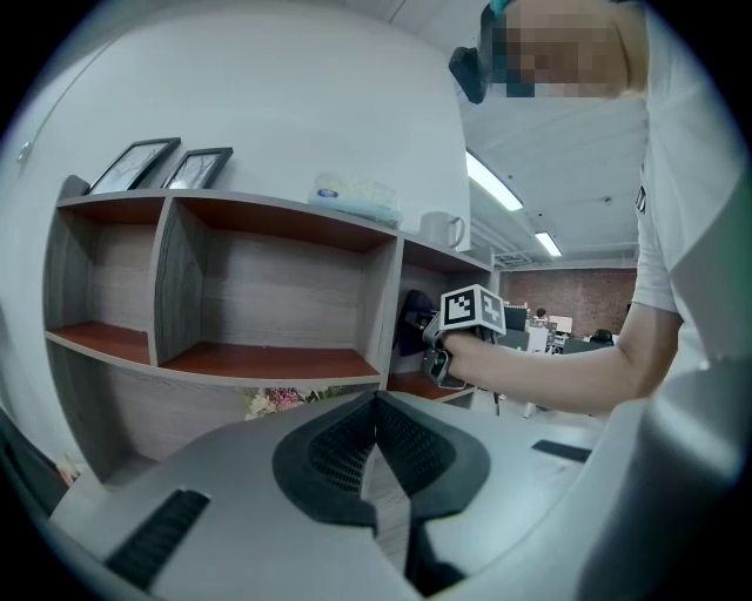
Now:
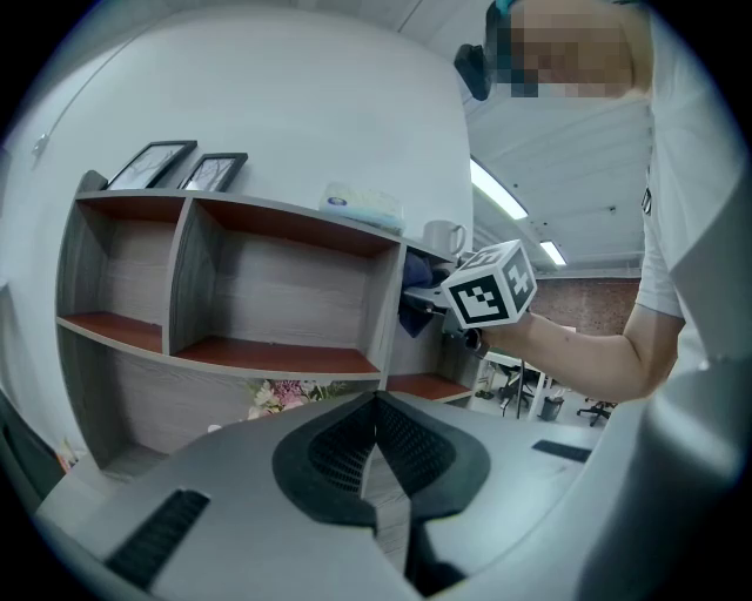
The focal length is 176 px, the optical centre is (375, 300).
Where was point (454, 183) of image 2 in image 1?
[449, 175]
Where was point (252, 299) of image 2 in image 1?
[242, 302]
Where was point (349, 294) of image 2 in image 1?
[344, 291]
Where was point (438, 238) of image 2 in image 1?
[436, 231]
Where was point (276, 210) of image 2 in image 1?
[262, 205]
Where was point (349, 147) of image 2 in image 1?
[340, 138]
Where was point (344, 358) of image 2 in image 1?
[341, 360]
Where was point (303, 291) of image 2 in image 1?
[296, 291]
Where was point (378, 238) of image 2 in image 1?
[374, 232]
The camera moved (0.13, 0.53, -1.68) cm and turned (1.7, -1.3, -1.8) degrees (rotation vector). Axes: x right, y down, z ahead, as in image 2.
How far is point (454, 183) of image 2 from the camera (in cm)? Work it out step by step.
In image 1: (449, 175)
Lens distortion: too large to triangulate
Estimated depth ≈ 50.4 cm
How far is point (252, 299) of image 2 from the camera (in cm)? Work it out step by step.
In image 1: (242, 302)
Lens distortion: too large to triangulate
Estimated depth ≈ 29.7 cm
